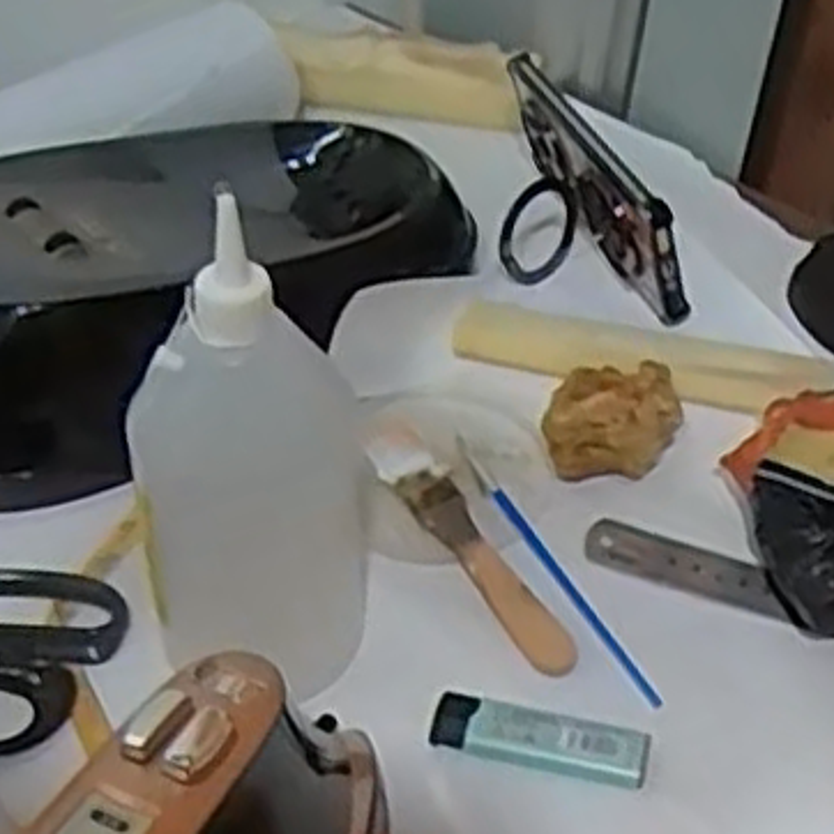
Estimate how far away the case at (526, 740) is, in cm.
49.6
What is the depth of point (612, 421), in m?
0.575
